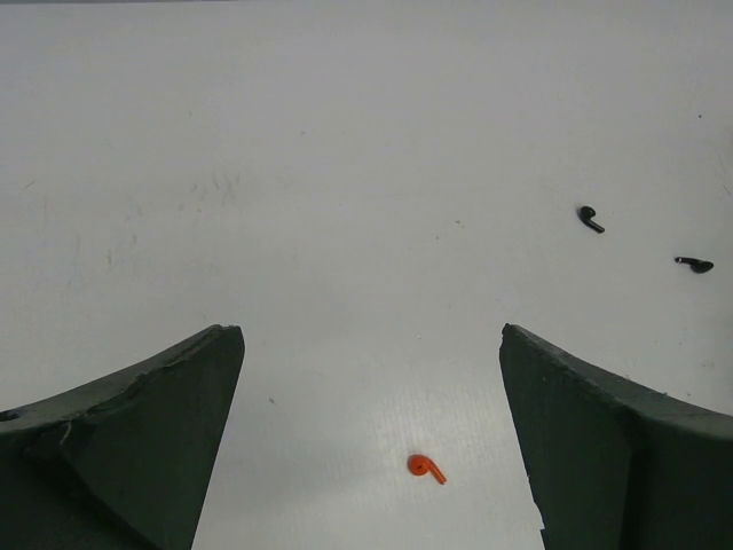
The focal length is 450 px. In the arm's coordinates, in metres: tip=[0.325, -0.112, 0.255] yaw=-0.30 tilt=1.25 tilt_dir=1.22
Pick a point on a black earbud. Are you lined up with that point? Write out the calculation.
Black earbud: pixel (586, 212)
Where the gripper would land if it went straight down: (326, 403)
Error right in the image: about 0.253 m
Error up in the image: about 0.189 m
Image right, in the arm's axes = (cos(yaw), sin(yaw)) = (cos(-0.30), sin(-0.30)) = (0.955, -0.296)
Image up, in the arm's axes = (-sin(yaw), cos(yaw)) = (0.296, 0.955)
Move = error right * image right + error up * image up = 0.253 * (0.955, -0.296) + 0.189 * (0.296, 0.955) = (0.298, 0.106) m
Goal = tip + move = (0.325, -0.112) + (0.298, 0.106) = (0.623, -0.006) m
Distance to move = sqrt(0.298^2 + 0.106^2) = 0.316 m
Lined up (within 0.02 m)? 0.316 >= 0.02, so no
